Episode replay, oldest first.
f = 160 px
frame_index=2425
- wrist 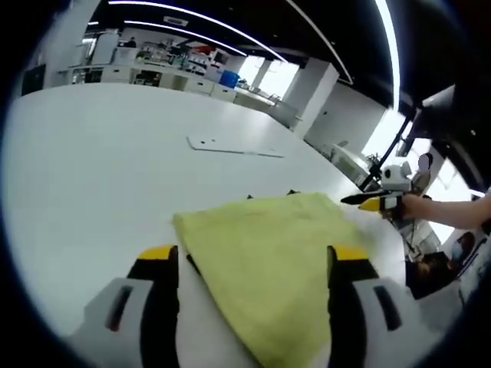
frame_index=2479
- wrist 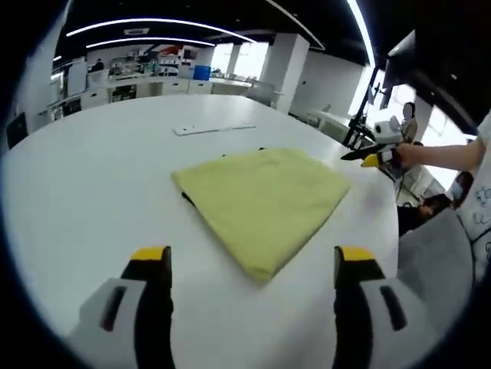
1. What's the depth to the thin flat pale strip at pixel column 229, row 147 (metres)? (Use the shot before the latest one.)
about 0.373 m
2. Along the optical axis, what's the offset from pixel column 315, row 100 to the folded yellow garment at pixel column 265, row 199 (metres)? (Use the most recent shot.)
about -4.114 m
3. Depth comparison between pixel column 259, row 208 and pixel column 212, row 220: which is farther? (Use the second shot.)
pixel column 259, row 208
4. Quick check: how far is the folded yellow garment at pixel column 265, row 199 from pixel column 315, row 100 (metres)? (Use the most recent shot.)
about 5.229 m
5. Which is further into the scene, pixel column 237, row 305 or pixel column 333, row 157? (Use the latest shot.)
pixel column 333, row 157
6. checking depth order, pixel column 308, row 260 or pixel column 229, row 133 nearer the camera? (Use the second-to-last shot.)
pixel column 308, row 260
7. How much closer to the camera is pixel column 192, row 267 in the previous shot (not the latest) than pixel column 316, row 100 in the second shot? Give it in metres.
4.216 m
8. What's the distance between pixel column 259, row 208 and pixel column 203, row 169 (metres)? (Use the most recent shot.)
about 0.121 m
